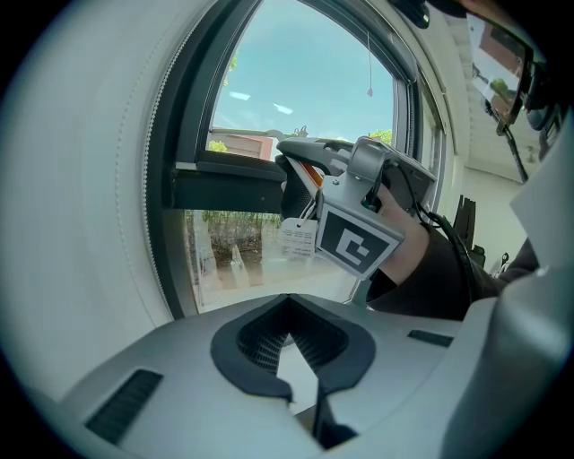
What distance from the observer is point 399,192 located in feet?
0.416

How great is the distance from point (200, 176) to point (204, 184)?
1.6 centimetres

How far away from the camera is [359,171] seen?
0.332 ft

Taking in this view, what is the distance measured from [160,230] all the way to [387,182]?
327mm

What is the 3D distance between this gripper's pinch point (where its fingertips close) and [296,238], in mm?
50

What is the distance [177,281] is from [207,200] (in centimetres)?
17.9

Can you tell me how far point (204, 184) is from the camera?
209 mm

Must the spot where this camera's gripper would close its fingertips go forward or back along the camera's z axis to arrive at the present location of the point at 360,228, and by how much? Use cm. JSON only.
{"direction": "back", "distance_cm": 3.3}

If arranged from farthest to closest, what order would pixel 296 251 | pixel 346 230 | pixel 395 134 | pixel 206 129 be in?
pixel 395 134 → pixel 206 129 → pixel 296 251 → pixel 346 230

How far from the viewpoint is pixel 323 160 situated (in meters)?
0.139

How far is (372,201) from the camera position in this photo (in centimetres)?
9.9

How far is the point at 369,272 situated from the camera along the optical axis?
0.297 ft

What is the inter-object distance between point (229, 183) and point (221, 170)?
27 millimetres

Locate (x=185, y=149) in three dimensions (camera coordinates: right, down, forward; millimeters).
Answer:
(-159, -127, 166)

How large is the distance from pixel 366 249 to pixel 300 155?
13.1 cm

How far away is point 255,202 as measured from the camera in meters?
0.260

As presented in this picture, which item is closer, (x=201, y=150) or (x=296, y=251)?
(x=296, y=251)

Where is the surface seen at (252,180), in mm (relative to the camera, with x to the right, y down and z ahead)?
(-63, -93, 243)

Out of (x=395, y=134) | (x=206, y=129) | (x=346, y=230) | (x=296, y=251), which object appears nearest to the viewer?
(x=346, y=230)

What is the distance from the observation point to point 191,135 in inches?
6.41

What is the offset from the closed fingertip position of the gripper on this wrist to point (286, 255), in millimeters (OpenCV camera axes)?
(-8, -27, 26)

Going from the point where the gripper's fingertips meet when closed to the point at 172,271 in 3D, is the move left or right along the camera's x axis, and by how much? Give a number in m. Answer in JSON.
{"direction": "left", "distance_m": 0.223}

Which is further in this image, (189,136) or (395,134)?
(395,134)

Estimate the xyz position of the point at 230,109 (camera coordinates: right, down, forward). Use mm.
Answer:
(-130, -278, 239)

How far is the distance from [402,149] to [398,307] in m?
0.781

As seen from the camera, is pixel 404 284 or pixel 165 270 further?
pixel 165 270

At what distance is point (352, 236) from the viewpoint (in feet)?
0.281
